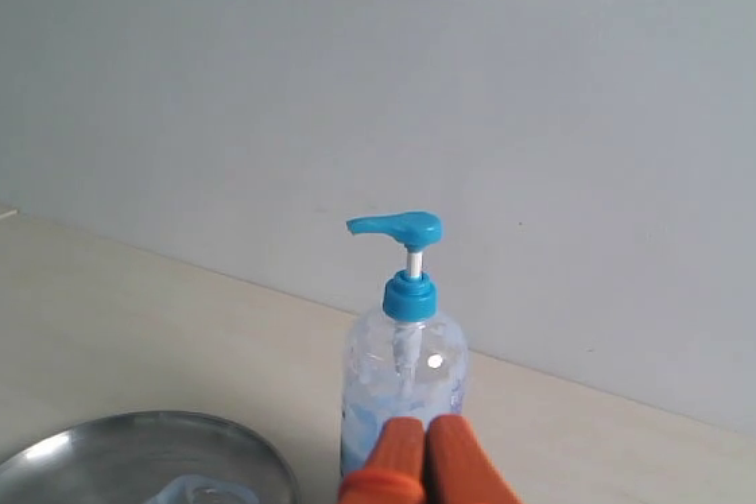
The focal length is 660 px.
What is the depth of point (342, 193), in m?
0.759
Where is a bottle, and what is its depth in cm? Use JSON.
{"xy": [403, 376], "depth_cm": 43.3}
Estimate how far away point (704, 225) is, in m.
0.594
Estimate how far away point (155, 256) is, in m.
0.937
